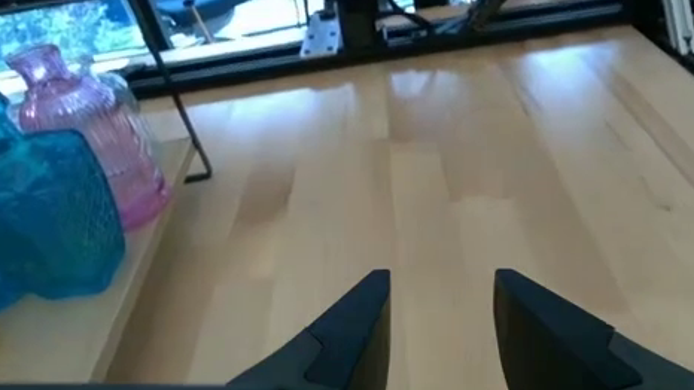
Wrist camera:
Does a band rising from the image's bottom edge touch the blue vase at (20, 234) before it touches the pink vase at (69, 101)? Answer in JSON.
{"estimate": "yes"}
To tow the blue vase at (20, 234) further from the centre of the photo, which side of it should the rope be tied to, right or left? Answer in JSON.
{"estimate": "left"}
